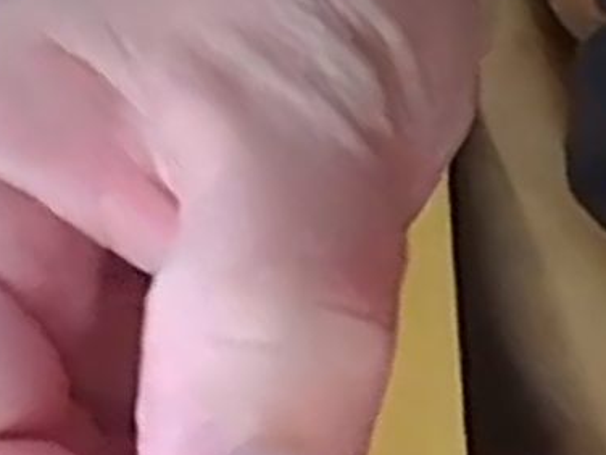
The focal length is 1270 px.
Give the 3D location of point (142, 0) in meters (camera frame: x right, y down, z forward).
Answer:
(-0.018, -0.025, 0.138)

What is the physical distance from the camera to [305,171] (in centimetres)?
12.1

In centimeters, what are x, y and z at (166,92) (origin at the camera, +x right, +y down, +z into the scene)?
(-1.4, -1.4, 13.0)

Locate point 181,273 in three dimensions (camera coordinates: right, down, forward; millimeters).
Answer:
(-11, 4, 117)

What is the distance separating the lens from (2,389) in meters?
0.126

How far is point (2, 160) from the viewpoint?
5.11 inches

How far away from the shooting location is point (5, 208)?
13.0 cm

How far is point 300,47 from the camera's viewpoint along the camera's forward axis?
131mm

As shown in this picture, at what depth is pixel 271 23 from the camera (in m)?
0.134

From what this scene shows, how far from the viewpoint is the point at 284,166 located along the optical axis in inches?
4.75

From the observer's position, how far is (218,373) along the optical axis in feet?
0.368

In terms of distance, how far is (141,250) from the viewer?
0.136m

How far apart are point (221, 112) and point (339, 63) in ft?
0.044
